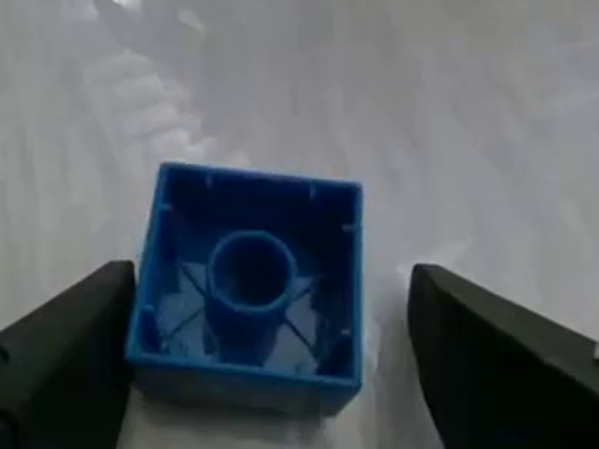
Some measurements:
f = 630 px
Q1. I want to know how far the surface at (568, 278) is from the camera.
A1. about 13.3 centimetres

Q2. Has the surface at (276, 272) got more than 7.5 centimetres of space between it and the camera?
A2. yes

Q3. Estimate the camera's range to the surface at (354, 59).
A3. about 15.6 centimetres

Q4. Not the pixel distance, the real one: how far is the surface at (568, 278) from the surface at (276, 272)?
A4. about 6.4 centimetres

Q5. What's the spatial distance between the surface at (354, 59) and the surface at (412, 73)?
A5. about 1.4 centimetres

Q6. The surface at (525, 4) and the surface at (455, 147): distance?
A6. about 5.3 centimetres

